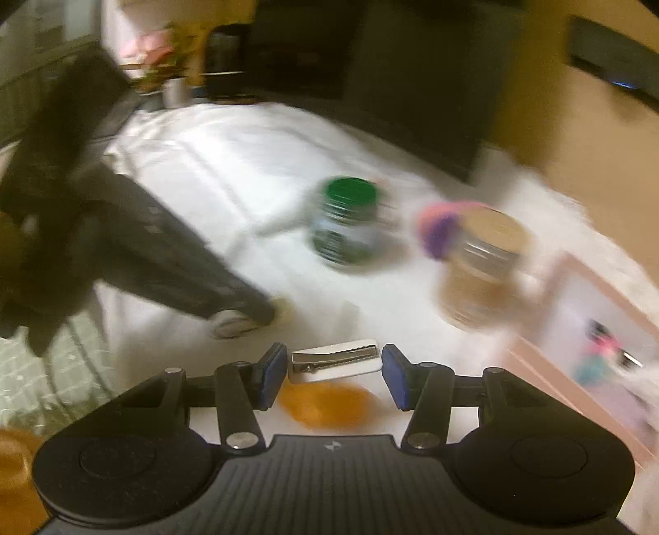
**Question:** Say the depth of the spot at pixel x=218, y=190.
a) 82.8 centimetres
b) 23.0 centimetres
c) 43.6 centimetres
**Answer:** c)

**Question:** Please estimate how far the spot at pixel x=313, y=337 lies from the spot at pixel x=218, y=190.
a) 57.1 centimetres
b) 29.8 centimetres
**Answer:** b)

**Question:** Quick one: depth of the spot at pixel x=501, y=415?
a) 6.1 centimetres
b) 1.5 centimetres
c) 3.0 centimetres
**Answer:** a)

**Question:** Between the spot at pixel x=361, y=58 and the spot at pixel x=536, y=395, which is at greater depth?
a) the spot at pixel x=536, y=395
b) the spot at pixel x=361, y=58
**Answer:** b)

